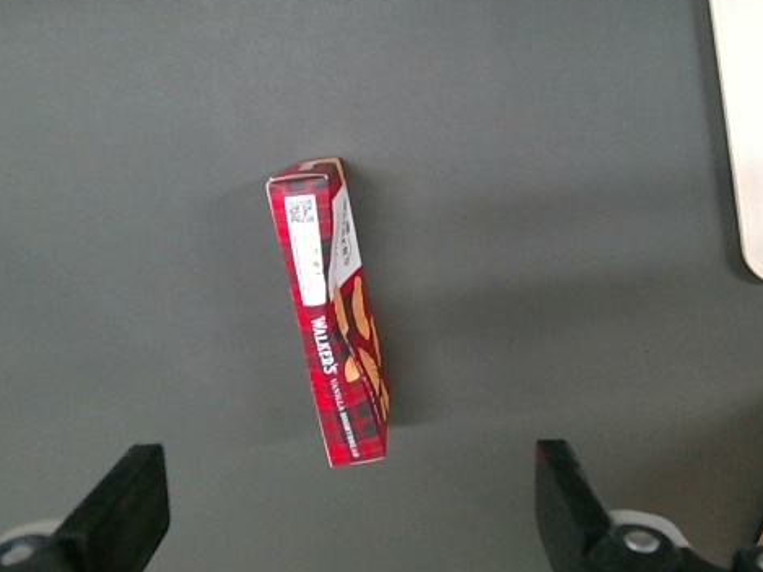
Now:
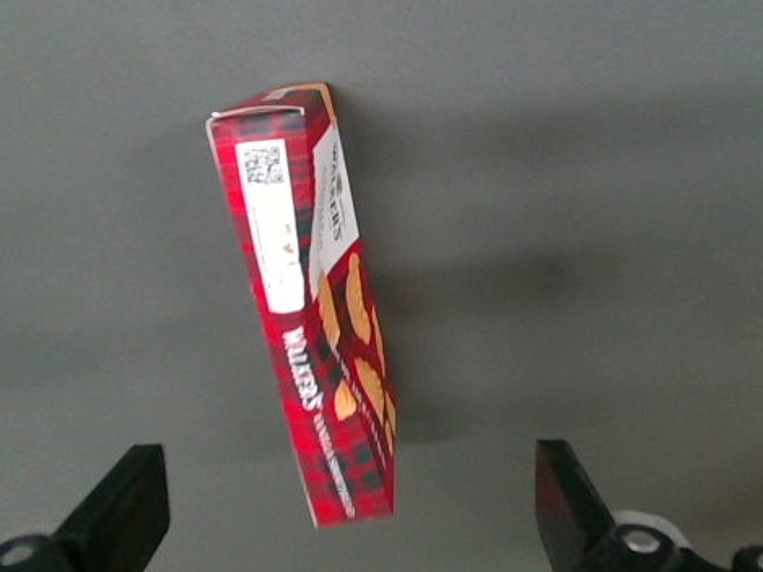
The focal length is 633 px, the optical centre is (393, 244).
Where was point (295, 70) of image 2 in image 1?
[318, 149]
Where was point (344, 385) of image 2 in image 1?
[351, 360]
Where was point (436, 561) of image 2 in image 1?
[422, 525]
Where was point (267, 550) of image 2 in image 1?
[289, 516]
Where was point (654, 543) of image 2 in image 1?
on the gripper
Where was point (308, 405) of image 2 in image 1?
[327, 371]
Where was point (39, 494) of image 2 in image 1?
hidden
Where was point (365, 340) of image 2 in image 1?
[365, 337]
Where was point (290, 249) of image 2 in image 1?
[317, 264]
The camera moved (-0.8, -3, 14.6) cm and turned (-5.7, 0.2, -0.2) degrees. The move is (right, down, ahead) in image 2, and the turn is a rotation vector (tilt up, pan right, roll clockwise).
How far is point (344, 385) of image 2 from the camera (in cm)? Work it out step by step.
Same point in image 1: (351, 360)
Lens distortion: small
With the camera's turn undone = (351, 360) rotated by (5.7, -0.2, 0.2) degrees = (349, 296)
Parallax in y = 296 - 385 = -89 px
Pixels from centre = 296 - 244 = 52 px
Depth = (focal length · move down - pixels from centre · move ahead) / parallax = (633 · (-3) - 52 · 14.6) / (-89) = (-1899 - 759.2) / (-89) = -2658.2 / (-89) = 29.9 cm
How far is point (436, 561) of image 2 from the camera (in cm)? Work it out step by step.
Same point in image 1: (422, 525)
Lens distortion: small
With the camera's turn undone = (422, 525) rotated by (5.7, -0.2, 0.2) degrees = (418, 453)
Parallax in y = 453 - 561 = -108 px
Pixels from centre = 453 - 244 = 209 px
Depth = (focal length · move down - pixels from centre · move ahead) / parallax = (633 · (-3) - 209 · 14.6) / (-108) = (-1899 - 3051.4) / (-108) = -4950.4 / (-108) = 45.8 cm
